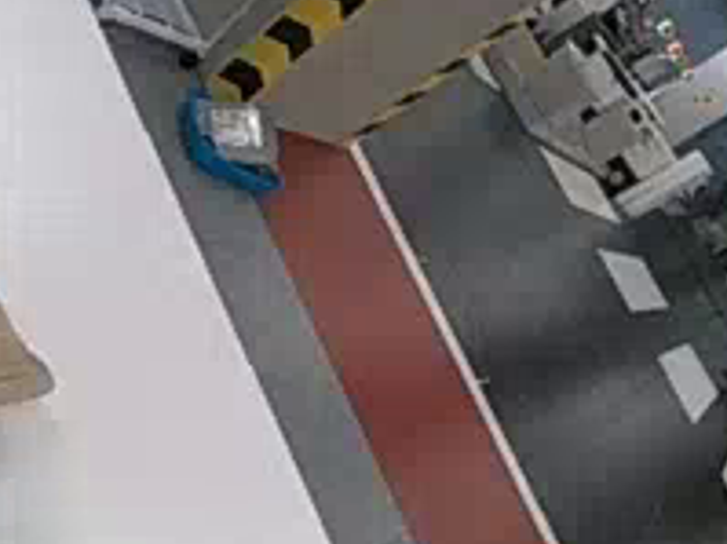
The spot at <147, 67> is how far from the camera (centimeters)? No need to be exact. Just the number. 217
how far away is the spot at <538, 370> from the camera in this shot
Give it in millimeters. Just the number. 3719
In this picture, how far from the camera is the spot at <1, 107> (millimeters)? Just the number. 351
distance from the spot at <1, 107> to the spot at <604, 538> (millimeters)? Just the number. 3387
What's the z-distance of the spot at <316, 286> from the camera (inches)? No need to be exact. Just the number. 93
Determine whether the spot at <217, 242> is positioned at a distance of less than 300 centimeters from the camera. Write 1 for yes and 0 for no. 1
